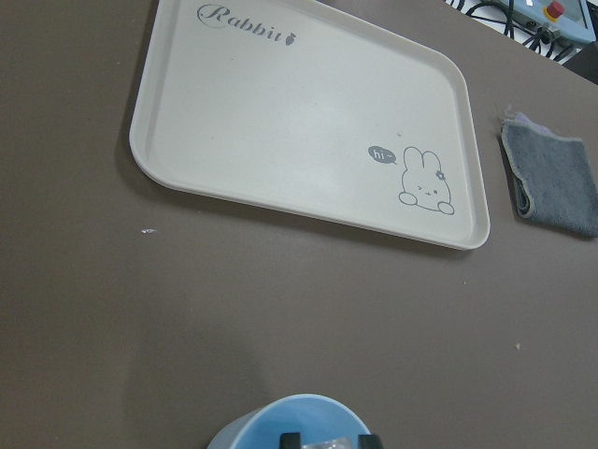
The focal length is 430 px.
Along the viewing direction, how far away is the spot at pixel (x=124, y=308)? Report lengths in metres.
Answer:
0.254 m.
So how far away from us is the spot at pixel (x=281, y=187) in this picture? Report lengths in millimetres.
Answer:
328 mm.
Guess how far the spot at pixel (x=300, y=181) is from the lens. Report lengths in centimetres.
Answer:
33.6 cm.
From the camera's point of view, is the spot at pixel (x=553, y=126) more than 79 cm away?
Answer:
No.
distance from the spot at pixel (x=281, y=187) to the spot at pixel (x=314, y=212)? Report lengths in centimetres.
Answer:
3.2 cm.
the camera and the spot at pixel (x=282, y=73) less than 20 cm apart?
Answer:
No.
